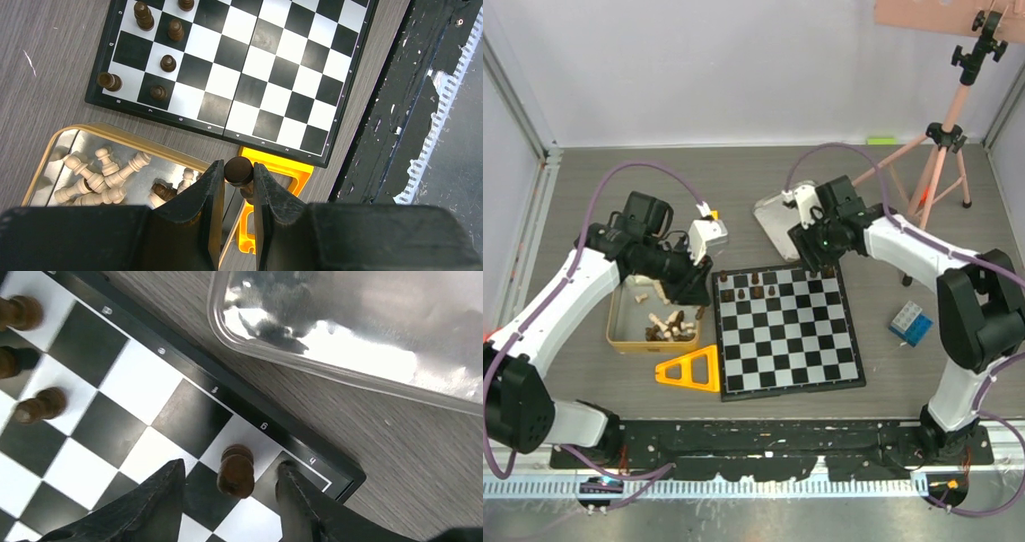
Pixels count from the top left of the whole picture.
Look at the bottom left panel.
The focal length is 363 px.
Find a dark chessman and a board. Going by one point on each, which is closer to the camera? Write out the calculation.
Dark chessman: at (237, 469), depth ≈ 16.7 cm
Board: at (130, 407), depth ≈ 18.8 cm
Depths: 16.7 < 18.8
Closer: dark chessman
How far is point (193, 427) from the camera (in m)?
0.189
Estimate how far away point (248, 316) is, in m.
0.186
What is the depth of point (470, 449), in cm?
20.3
